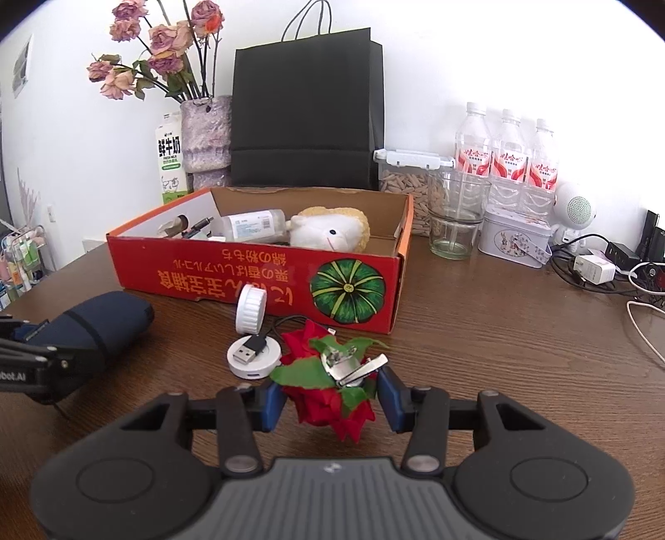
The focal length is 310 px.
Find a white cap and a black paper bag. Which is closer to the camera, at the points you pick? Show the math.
White cap: at (250, 312), depth ≈ 23.2 cm
Black paper bag: at (308, 100), depth ≈ 40.7 cm
Comparison: 23.2 < 40.7
Closer to the camera: white cap
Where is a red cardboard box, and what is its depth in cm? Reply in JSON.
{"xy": [331, 287], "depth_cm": 24.3}
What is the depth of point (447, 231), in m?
0.37
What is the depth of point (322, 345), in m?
0.13
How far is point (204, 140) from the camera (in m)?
0.48
